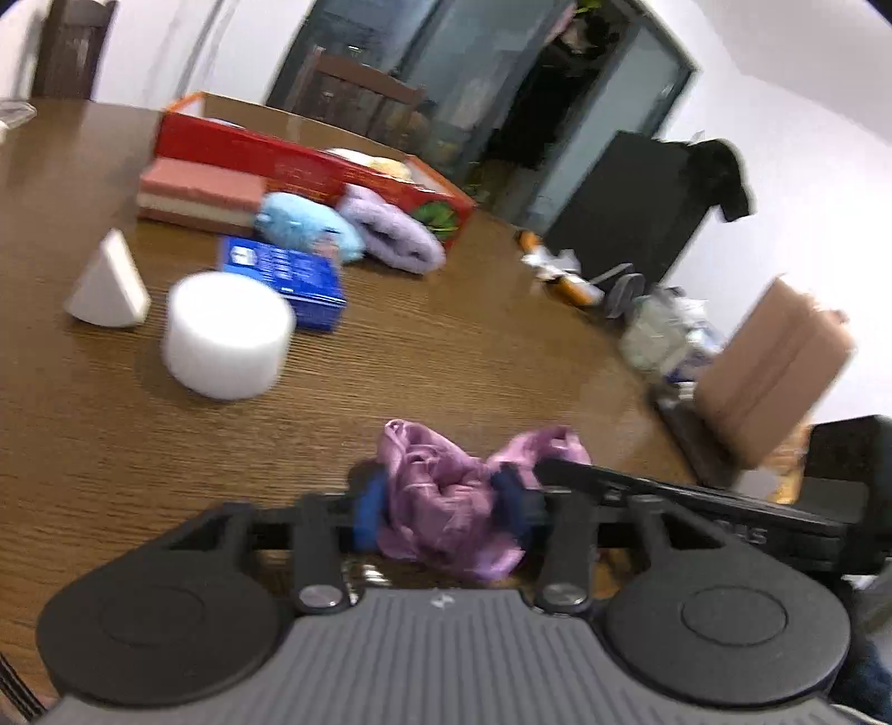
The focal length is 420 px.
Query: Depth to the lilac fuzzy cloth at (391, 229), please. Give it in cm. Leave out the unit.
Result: 32.9
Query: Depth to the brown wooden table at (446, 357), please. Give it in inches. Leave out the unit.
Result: 11.3
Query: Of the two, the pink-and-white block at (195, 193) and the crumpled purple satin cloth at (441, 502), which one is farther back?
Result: pink-and-white block
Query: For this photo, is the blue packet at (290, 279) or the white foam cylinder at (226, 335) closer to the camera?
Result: white foam cylinder
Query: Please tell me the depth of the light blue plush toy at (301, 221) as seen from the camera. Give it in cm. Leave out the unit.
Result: 26.4
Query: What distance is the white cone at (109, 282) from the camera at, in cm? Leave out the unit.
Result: 13.8
